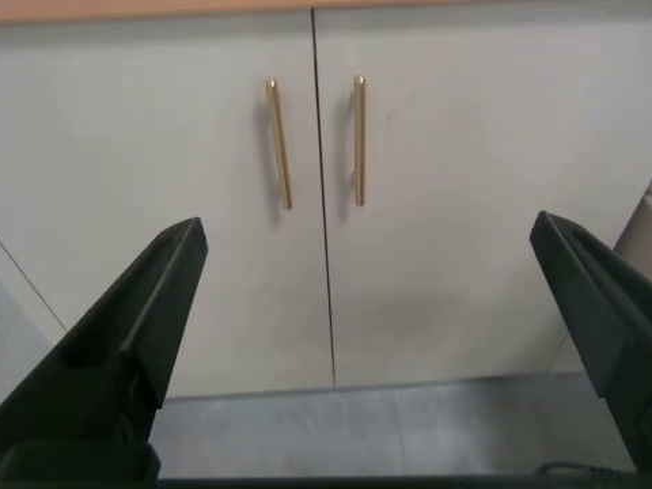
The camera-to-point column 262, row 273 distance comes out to 57 cm.
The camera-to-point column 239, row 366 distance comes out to 72 cm.
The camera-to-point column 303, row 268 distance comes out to 57 cm.
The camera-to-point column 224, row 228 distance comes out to 52 cm.
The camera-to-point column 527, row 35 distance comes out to 39 cm.
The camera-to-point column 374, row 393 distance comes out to 88 cm.
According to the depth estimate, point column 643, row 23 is 39 cm from the camera.
